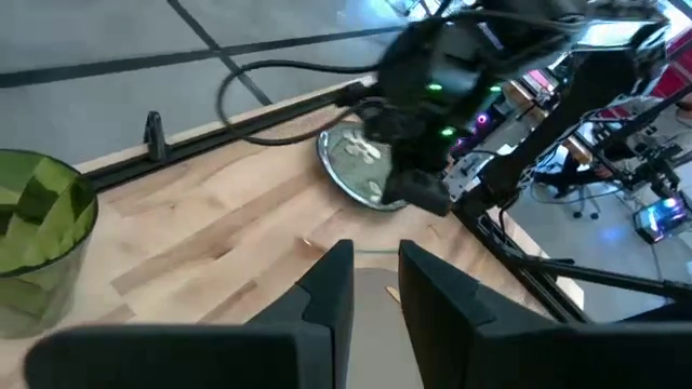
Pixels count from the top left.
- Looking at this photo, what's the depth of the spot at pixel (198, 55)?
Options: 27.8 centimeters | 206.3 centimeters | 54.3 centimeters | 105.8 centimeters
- 206.3 centimeters
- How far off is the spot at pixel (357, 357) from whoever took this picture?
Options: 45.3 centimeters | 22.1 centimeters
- 45.3 centimeters
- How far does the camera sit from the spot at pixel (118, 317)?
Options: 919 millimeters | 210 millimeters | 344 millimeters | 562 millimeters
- 344 millimeters
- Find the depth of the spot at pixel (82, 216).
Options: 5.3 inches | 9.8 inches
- 9.8 inches
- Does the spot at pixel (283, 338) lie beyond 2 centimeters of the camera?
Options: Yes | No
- Yes
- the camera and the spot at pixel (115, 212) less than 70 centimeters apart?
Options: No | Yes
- Yes
